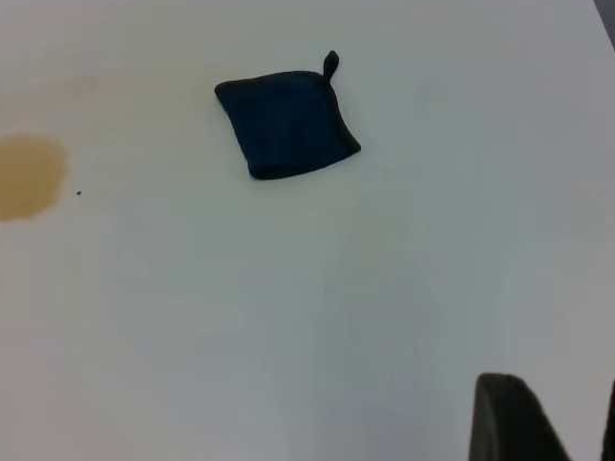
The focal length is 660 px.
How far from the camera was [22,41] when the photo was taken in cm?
68.3

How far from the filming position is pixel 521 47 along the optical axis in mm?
678

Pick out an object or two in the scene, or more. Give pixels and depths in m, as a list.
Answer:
- rag [286,124]: 0.614 m
- stain [13,174]: 0.591 m

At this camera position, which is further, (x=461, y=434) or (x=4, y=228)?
(x=4, y=228)

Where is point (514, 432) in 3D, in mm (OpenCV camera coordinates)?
(31, 30, 100)

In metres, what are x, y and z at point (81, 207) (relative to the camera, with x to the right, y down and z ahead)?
(-0.194, -0.020, 0.571)

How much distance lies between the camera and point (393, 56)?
0.672 meters

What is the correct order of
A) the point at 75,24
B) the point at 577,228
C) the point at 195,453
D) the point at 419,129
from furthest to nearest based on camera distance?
1. the point at 75,24
2. the point at 419,129
3. the point at 577,228
4. the point at 195,453

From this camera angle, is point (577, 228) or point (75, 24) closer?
point (577, 228)

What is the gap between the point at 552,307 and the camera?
1.706ft

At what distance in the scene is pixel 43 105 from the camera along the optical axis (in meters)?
0.636

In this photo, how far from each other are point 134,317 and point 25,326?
8.3 cm

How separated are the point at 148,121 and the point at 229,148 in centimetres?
8.4

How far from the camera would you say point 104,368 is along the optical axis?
49.4 centimetres

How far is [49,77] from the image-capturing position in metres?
0.655

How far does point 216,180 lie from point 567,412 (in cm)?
33.6

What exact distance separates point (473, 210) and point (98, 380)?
0.332 m

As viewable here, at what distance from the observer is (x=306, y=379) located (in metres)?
0.488
